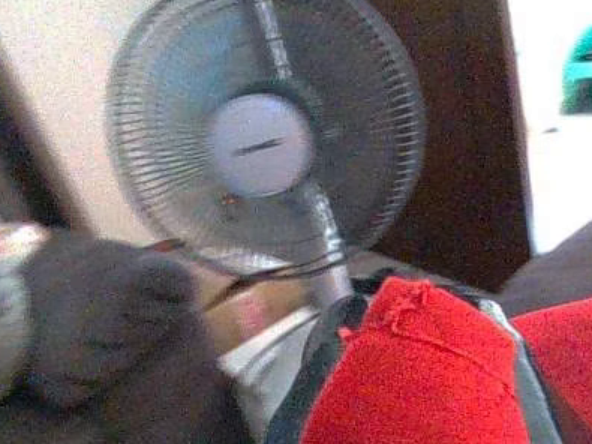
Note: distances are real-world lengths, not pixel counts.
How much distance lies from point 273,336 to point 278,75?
1.625ft

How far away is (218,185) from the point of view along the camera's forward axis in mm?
693

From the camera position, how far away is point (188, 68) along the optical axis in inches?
26.71

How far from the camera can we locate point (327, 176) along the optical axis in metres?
0.686

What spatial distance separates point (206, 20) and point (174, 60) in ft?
0.176

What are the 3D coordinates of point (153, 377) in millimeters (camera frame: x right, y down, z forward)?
(-211, 234, 916)

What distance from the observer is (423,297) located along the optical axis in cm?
6.6

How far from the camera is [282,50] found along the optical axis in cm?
67.4

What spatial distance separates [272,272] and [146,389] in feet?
1.091

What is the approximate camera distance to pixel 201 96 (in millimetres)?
686

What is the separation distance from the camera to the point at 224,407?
3.214ft

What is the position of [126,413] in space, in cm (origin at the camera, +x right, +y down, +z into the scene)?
(-24.7, 28.2, 89.9)

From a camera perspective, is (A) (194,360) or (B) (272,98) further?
(A) (194,360)

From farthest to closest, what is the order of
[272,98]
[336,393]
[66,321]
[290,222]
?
[66,321]
[290,222]
[272,98]
[336,393]

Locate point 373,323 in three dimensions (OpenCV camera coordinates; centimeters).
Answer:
(0.8, 1.1, 6.3)

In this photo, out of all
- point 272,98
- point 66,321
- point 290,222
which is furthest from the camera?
point 66,321

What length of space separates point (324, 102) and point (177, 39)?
165mm

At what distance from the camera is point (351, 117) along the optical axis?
2.199ft

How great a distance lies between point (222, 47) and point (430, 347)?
0.654 metres

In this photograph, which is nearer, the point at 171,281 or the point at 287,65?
the point at 287,65

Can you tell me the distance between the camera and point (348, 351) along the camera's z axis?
0.061 m
